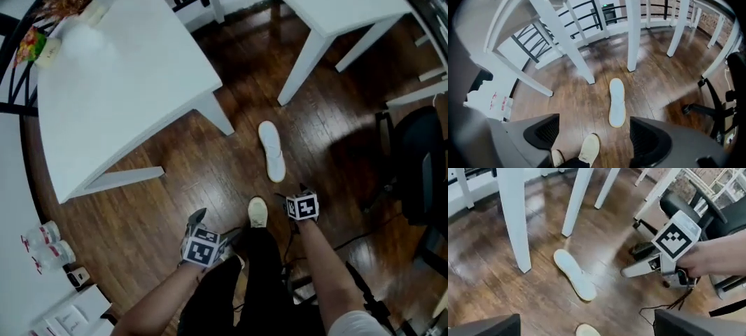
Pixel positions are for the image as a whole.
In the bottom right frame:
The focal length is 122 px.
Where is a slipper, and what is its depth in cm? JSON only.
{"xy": [574, 275], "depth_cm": 73.0}
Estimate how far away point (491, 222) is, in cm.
76.9
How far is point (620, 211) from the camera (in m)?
1.35
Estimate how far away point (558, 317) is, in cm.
60.2
